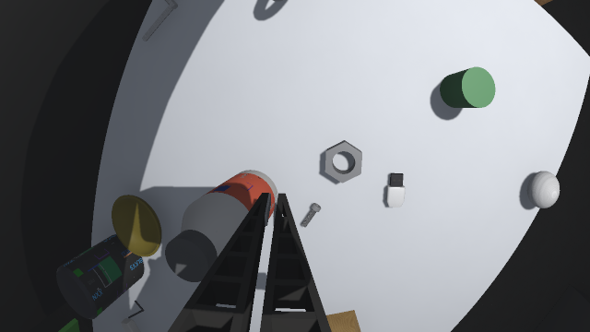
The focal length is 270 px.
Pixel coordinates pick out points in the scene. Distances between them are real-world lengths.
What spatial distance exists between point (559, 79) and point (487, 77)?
150 mm

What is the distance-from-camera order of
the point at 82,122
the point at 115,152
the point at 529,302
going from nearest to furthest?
the point at 115,152 < the point at 82,122 < the point at 529,302

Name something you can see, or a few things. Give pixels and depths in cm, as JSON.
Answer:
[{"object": "bottle", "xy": [215, 223], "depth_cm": 16.5}, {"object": "ball", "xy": [543, 189], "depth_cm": 19.3}, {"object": "bowl", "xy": [136, 225], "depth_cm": 30.6}, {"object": "cylinder", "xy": [468, 88], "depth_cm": 17.8}, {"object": "bolt", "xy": [311, 214], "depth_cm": 26.2}, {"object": "hex key", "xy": [160, 18], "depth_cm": 24.8}]

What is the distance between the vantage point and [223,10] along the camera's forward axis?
24.3cm

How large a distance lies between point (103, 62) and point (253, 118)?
17.88 inches

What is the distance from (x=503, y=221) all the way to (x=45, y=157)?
0.768 metres

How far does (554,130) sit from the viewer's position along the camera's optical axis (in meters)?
0.208

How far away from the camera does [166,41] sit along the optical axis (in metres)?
0.258

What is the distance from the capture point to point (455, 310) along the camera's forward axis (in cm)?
26.6

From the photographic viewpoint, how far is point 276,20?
0.781ft

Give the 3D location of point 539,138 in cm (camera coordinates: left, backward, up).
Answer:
(-26.7, -21.4, 3.0)

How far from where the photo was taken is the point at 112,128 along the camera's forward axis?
0.290m

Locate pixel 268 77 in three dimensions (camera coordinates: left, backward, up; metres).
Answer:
(0.025, -0.250, 0.084)

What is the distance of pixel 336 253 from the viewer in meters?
0.274

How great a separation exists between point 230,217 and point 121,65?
1.842ft

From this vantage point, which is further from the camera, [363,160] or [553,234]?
[553,234]

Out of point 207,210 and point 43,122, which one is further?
point 43,122

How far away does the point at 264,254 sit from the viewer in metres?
0.287
